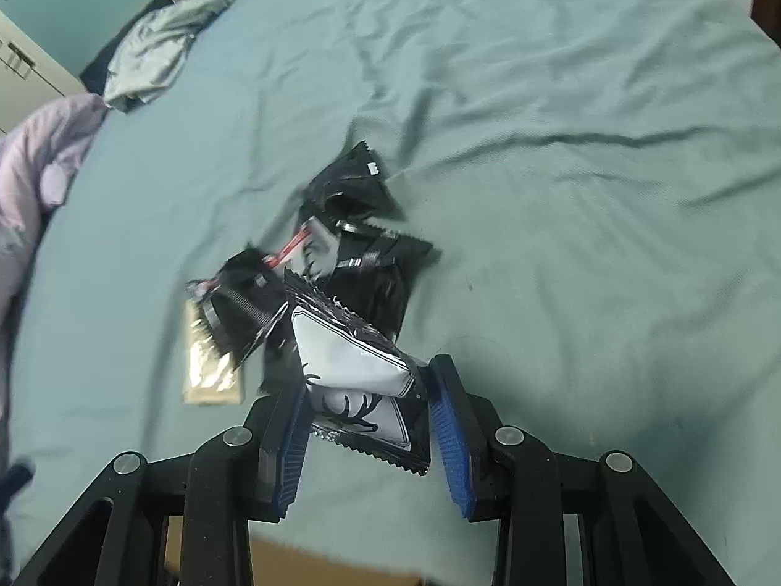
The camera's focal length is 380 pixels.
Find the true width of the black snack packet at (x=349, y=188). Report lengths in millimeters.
45 mm
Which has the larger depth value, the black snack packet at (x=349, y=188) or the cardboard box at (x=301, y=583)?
The black snack packet
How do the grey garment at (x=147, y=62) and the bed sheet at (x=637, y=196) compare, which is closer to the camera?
The bed sheet
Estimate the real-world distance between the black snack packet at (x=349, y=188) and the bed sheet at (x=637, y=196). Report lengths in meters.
0.175 m
